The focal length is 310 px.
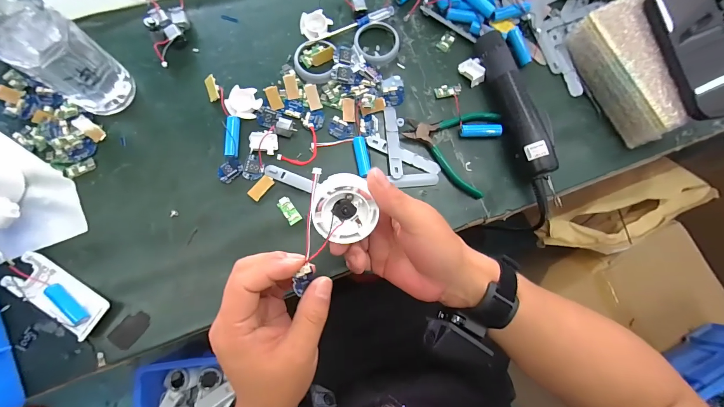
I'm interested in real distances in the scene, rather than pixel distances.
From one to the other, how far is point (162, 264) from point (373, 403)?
0.923 feet

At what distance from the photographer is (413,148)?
15.06 inches

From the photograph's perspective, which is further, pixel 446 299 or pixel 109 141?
pixel 109 141

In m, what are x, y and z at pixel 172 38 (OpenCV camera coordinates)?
(-0.229, -0.199, 0.374)

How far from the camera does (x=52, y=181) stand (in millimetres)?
344

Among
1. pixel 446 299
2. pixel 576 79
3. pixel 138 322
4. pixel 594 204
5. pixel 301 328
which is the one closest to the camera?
pixel 301 328

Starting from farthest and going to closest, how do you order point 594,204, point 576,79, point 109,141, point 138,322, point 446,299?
point 594,204 → point 576,79 → point 109,141 → point 138,322 → point 446,299

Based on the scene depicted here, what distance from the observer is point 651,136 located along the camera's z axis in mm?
366

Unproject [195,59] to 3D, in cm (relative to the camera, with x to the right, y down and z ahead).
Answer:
(-20.8, -18.1, 38.9)

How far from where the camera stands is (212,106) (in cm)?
37.9

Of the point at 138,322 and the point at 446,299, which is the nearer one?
the point at 446,299

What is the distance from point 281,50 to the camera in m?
0.40

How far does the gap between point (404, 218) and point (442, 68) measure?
25.9 centimetres

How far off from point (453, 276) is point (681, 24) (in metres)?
0.46

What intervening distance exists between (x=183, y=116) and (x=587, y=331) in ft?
1.59

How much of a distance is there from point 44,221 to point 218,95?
234 mm

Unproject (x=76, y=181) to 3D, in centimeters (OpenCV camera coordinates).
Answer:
(-32.3, -2.5, 35.1)

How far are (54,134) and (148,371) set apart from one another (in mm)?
708

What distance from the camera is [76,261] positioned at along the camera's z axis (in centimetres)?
33.3

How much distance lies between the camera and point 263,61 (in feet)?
1.30

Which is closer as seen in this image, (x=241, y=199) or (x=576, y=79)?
(x=241, y=199)

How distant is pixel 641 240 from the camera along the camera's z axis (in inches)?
26.11

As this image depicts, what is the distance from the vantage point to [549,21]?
42.1cm
